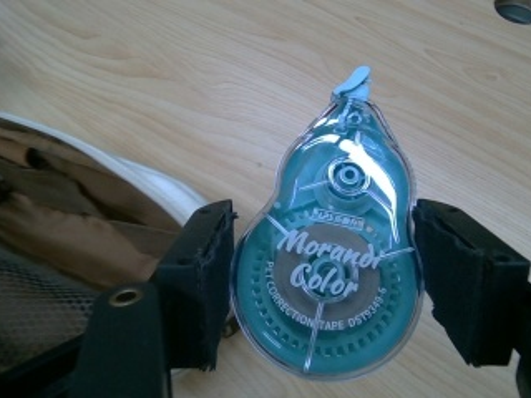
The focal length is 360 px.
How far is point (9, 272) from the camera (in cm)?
21.0
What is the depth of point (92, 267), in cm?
25.4
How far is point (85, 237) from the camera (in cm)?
26.1
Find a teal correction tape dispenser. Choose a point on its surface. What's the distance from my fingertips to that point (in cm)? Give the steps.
Where the fingertips would meet: at (321, 226), depth ≈ 11.2 cm
Teal correction tape dispenser: at (326, 287), depth ≈ 7.8 cm
Forward = object depth - fingertip depth = 7.8 - 11.2 = -3.4 cm
Right of the fingertips ≈ -0.2 cm
Down from the fingertips ≈ 1.1 cm
Distance = √(forward² + right² + down²) = √((-3.4)² + (-0.2)² + 1.1²) = 3.6 cm
